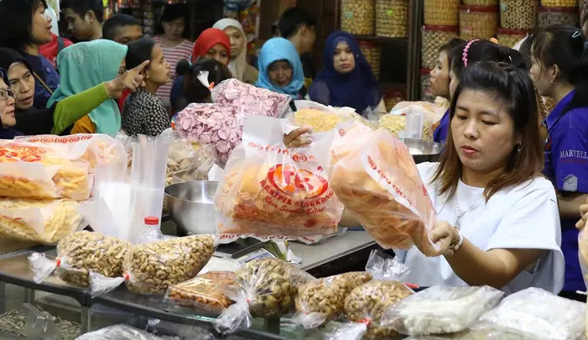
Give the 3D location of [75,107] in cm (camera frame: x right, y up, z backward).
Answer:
(-103, 30, -484)

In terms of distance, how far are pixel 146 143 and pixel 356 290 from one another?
107cm

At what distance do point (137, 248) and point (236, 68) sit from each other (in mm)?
5159

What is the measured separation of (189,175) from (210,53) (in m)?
2.94

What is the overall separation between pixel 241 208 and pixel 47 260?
0.50 m

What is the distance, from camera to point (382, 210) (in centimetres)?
212

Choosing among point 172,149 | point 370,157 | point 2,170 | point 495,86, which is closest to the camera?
point 370,157

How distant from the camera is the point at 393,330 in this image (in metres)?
2.03

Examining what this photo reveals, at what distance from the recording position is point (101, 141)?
10.5ft

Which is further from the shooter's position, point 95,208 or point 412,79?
point 412,79

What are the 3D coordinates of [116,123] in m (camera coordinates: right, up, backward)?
(-0.87, 0.23, -5.01)

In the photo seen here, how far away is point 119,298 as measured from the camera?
93.8 inches

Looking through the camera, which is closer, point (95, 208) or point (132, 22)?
point (95, 208)

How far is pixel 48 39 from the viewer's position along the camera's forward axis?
5.43 metres

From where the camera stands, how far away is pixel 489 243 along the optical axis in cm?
248

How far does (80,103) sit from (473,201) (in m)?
2.72

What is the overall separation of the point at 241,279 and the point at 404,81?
5.25 metres

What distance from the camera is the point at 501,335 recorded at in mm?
1880

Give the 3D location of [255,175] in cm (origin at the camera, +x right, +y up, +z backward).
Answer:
(-10, -1, -262)

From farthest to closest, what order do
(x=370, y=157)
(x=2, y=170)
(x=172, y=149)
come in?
(x=172, y=149) > (x=2, y=170) > (x=370, y=157)

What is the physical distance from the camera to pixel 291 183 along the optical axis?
8.61 ft

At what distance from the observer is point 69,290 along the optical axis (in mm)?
2451

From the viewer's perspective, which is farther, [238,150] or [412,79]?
[412,79]
